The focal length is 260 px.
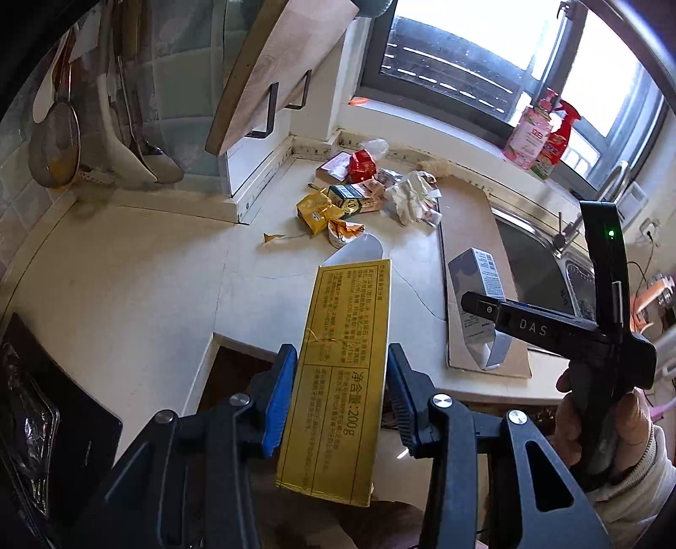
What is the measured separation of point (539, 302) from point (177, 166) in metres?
0.783

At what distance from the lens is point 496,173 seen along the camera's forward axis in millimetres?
572

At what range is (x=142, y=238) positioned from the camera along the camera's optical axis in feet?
1.128

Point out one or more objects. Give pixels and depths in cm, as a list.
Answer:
- wooden cutting board (274,72): 21.1 cm
- long gold box (338,371): 11.0 cm

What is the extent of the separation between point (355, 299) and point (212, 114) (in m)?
0.303

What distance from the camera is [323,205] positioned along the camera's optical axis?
37.7 cm

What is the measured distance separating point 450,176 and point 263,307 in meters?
0.569

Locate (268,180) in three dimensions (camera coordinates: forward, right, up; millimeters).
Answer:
(455, -130, 200)

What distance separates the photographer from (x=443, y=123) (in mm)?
584

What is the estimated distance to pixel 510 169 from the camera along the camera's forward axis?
54.9 cm

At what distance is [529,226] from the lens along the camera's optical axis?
58.7 cm

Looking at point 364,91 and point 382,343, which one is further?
point 364,91

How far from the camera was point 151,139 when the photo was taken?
269mm

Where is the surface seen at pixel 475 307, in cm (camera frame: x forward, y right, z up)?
(20.3, 12.0, -1.8)

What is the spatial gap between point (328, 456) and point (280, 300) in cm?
25.3

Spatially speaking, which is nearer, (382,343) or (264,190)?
(382,343)

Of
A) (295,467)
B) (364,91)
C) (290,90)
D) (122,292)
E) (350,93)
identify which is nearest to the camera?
(295,467)

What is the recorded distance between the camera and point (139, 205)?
1.231ft
